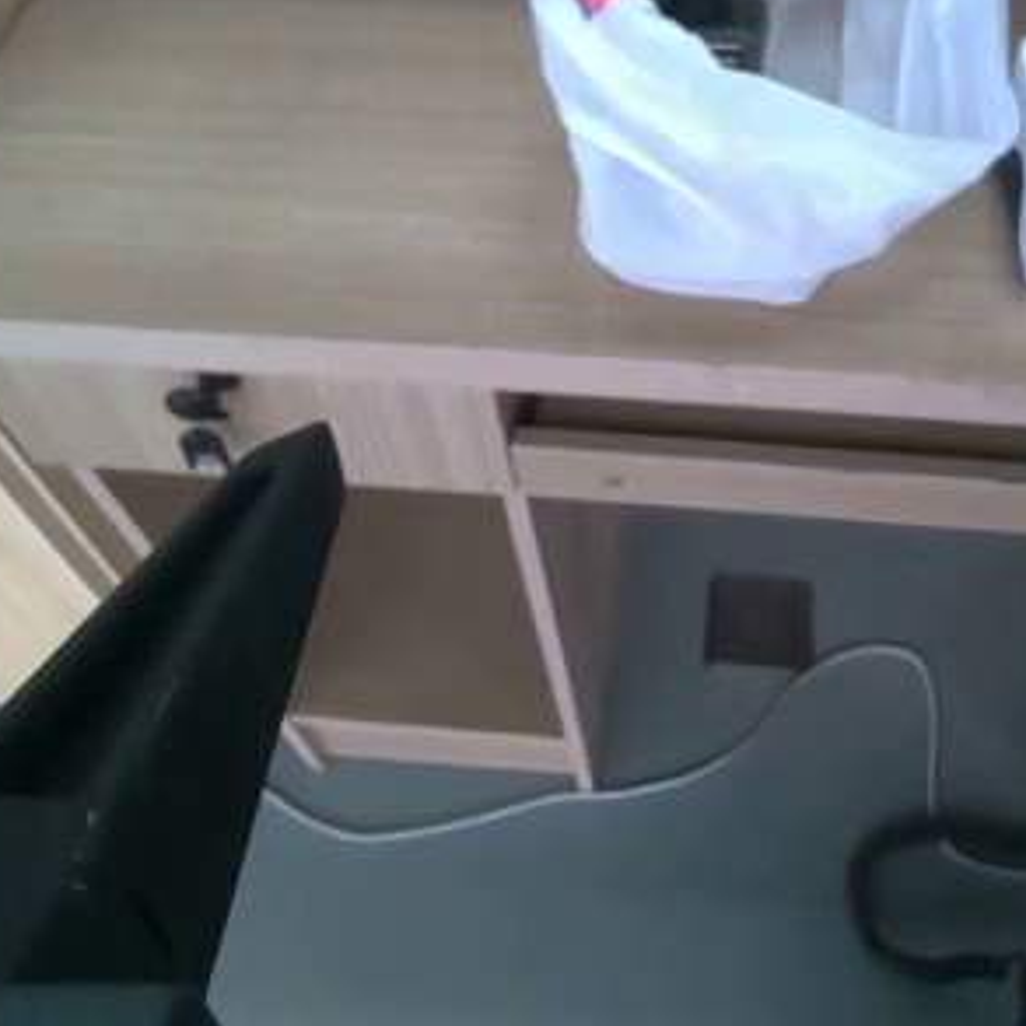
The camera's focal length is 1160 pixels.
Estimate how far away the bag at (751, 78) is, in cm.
55.0
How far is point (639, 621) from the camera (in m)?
1.268
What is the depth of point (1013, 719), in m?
1.206
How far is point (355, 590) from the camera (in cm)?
115.6
